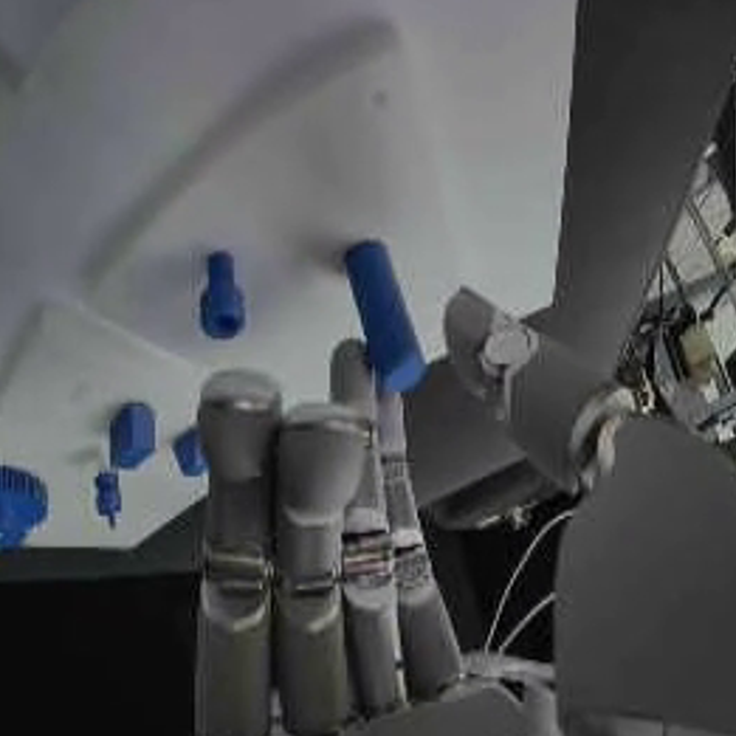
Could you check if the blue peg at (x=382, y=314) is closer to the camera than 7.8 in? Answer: Yes.
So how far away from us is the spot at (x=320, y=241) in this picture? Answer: 5.3 in.
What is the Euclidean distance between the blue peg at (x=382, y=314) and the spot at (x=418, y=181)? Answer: 1.5 in.
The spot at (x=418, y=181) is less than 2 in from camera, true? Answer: No.
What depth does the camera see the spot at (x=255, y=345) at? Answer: 6.6 in.
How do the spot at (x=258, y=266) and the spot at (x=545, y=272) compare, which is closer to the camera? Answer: The spot at (x=258, y=266).
